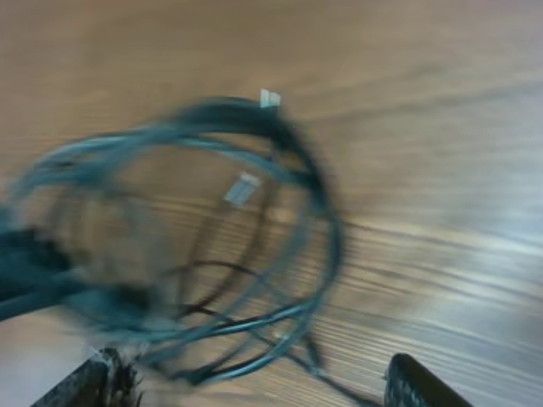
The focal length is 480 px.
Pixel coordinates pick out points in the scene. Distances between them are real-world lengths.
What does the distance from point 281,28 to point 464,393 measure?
13.10 inches

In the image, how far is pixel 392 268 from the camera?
0.363m

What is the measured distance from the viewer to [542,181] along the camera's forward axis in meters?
0.314

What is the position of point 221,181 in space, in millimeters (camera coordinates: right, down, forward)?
(-48, -21, 458)

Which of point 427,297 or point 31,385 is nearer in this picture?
point 427,297

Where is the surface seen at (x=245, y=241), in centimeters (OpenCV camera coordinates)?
(-2.4, 3.5, 43.7)

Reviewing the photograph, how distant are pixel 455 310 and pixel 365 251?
7.7 cm

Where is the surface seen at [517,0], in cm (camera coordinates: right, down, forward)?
(17.0, -14.1, 33.0)

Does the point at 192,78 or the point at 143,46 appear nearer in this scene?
the point at 192,78

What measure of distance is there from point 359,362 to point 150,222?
0.848 feet

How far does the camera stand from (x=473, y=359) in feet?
1.076

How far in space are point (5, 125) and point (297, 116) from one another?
486mm

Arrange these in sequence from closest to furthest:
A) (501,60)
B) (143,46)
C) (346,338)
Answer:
1. (501,60)
2. (346,338)
3. (143,46)

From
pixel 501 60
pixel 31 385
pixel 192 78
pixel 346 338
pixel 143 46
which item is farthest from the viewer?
pixel 31 385

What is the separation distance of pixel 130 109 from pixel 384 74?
29.5 cm

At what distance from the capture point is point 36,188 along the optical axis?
0.631 metres

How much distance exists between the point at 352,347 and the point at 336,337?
15mm

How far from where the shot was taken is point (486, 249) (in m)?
0.329

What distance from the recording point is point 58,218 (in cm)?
59.9

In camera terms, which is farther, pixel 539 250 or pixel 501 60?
pixel 501 60

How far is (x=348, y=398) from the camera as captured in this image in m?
0.374

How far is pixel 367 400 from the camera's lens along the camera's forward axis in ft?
1.198

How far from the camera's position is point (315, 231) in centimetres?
40.0
